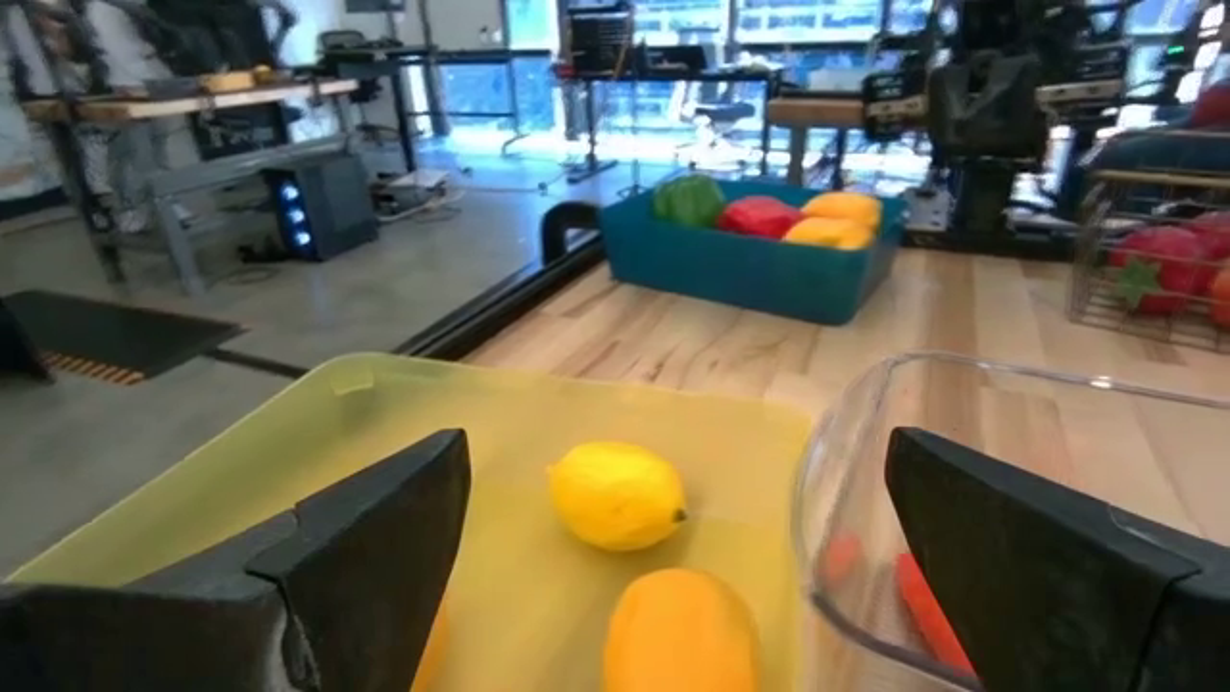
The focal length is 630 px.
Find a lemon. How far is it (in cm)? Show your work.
Position in the image: (617, 487)
Endpoints: (552, 496), (683, 496)
Size in pixels = 683 - 552 = 131 px
Real size ≈ 6.0 cm
Depth = focal length · real size / size in pixels = 630 · 6.0 / 131 = 28.9 cm
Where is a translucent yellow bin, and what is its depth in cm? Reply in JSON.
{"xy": [535, 585], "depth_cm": 28.2}
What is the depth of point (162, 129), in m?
3.076
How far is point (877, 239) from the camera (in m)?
0.505
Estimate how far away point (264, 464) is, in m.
0.307
